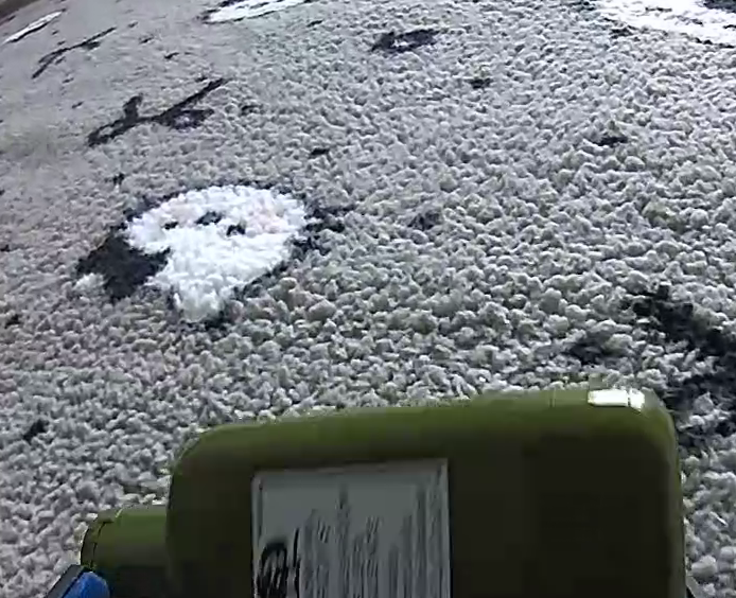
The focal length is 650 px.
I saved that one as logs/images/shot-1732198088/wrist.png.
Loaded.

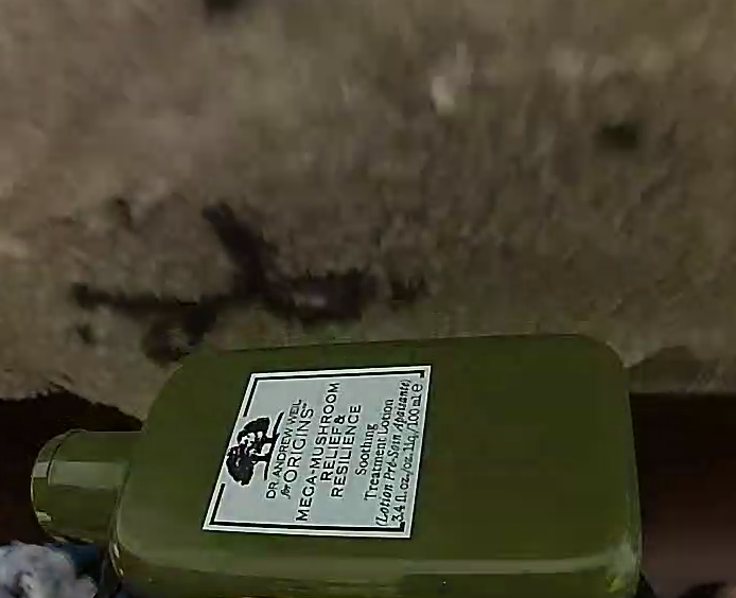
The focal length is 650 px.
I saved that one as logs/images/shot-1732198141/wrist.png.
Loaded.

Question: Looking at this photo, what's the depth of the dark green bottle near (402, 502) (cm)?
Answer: 8.4 centimeters

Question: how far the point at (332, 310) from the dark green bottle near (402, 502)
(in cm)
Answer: 7.8 centimeters

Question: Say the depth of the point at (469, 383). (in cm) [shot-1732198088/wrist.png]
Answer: 14.0 centimeters

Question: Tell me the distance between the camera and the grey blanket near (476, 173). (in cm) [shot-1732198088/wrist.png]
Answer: 19.3 centimeters

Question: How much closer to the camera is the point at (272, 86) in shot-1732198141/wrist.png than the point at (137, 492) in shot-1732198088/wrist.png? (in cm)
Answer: 4.3 centimeters

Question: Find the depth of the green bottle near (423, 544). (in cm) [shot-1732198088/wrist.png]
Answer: 8.1 centimeters

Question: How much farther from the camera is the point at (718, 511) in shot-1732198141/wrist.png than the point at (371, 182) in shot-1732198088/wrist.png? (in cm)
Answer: 18.5 centimeters

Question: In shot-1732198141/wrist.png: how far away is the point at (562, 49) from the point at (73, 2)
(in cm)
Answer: 7.3 centimeters

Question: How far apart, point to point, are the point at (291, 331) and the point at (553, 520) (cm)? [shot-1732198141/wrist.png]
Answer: 10.4 centimeters

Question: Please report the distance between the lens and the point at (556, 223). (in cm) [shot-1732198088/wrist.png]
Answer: 16.8 centimeters

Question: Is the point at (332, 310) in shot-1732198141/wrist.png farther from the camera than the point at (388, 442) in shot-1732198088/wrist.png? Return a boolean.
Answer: true

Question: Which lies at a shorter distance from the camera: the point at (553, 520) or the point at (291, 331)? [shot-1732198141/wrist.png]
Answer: the point at (553, 520)

